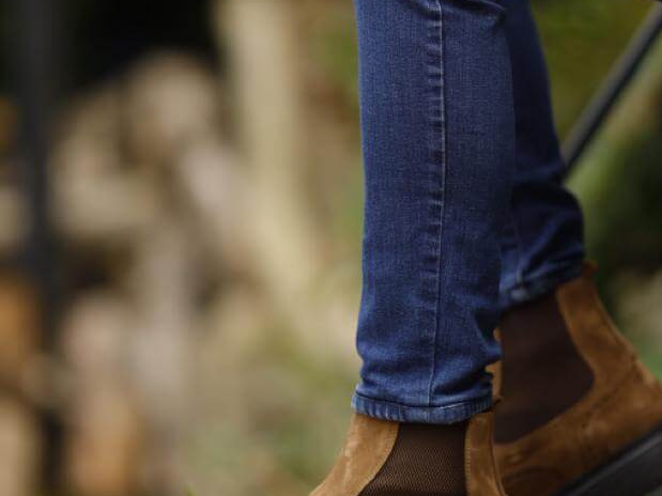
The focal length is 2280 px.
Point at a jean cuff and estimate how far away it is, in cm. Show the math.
Location: (420, 411)
Edges: (353, 408), (490, 408)
Size in the image = 490 - 353 = 137 px
Physical size ≈ 9.8 cm
Depth = focal length × physical size / size in the image = 2280 × 9.8 / 137 = 163.1 cm
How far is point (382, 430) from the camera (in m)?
1.64
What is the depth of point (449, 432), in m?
1.64
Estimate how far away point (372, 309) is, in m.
1.63
